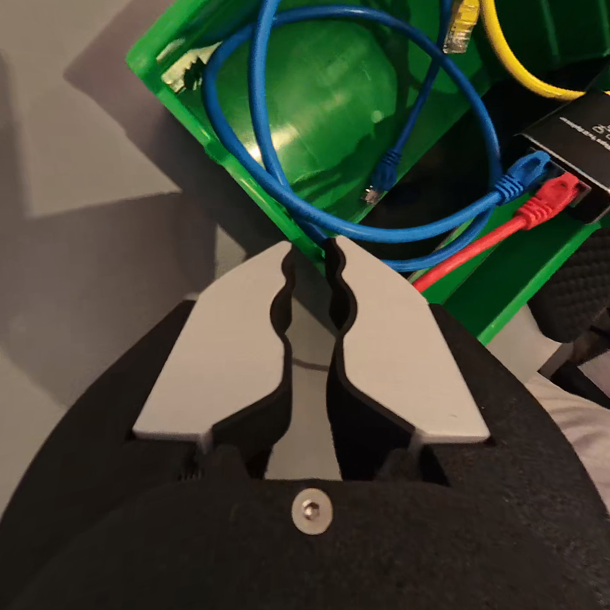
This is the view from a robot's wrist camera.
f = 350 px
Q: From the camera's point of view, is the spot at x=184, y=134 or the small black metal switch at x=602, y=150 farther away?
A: The spot at x=184, y=134
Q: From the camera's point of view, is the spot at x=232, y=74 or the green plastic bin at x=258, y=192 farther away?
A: The spot at x=232, y=74
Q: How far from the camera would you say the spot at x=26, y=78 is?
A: 15.2 cm
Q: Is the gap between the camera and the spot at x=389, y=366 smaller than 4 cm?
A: No
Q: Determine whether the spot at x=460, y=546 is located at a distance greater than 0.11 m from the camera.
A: No
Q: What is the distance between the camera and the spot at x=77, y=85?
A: 15.9 cm
